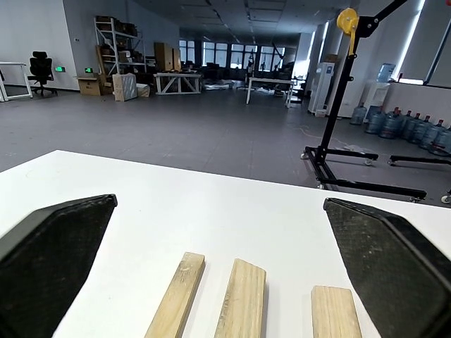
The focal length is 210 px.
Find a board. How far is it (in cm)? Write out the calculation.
Pixel: (242, 310)
Edges: (224, 297), (263, 307)
Span in pixels = √((263 - 224)² + (307 - 297)²) = 40 px
Physical span ≈ 3.6 cm
Depth = focal length × physical span / span in pixels = 210 × 3.6 / 40 = 18.9 cm
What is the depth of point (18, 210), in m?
0.316
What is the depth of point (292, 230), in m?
0.321
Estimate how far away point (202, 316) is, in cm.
20.3
